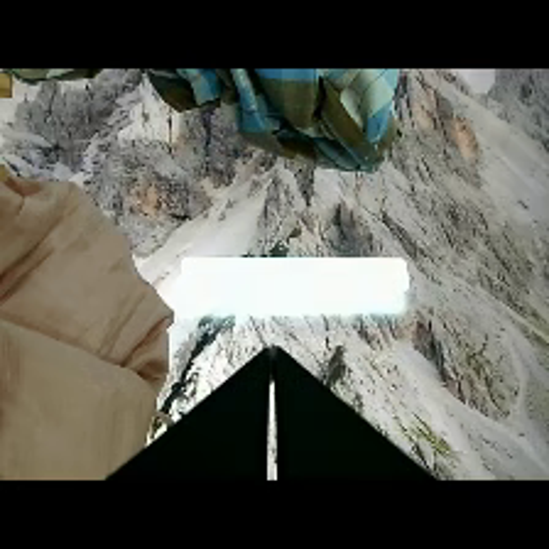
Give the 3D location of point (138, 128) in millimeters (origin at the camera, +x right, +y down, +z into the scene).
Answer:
(-116, -154, 580)

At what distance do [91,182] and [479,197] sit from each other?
406 millimetres

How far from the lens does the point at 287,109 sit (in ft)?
1.786

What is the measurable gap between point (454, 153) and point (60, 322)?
18.06 inches

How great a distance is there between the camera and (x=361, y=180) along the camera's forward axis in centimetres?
61.5

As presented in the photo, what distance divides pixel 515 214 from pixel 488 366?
18.5cm

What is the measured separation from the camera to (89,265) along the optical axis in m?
0.505

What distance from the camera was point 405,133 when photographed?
0.654m

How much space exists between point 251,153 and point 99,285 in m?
0.211

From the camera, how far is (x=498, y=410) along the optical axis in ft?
1.781

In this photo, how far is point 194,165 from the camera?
580 millimetres

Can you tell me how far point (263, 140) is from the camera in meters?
0.569

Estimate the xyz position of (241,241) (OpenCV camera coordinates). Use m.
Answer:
(-0.014, -0.041, 0.557)

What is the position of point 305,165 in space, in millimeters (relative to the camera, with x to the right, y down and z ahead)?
(50, -122, 604)

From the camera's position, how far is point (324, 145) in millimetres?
578

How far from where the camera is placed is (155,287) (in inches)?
20.37

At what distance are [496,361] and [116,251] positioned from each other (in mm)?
371

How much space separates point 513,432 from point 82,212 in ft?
1.449
